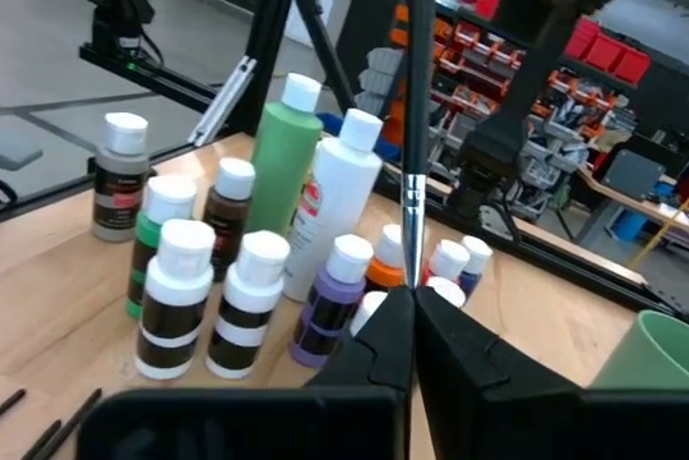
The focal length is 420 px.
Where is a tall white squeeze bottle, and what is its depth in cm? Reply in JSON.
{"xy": [346, 166], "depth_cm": 30.1}
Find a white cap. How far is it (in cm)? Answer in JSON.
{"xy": [128, 125], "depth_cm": 29.6}
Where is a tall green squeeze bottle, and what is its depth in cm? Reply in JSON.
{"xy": [288, 129], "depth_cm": 32.5}
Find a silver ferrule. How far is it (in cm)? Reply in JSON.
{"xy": [414, 180], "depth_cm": 10.2}
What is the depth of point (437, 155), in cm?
228.5
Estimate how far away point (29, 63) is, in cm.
255.6
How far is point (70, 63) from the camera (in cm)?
280.0
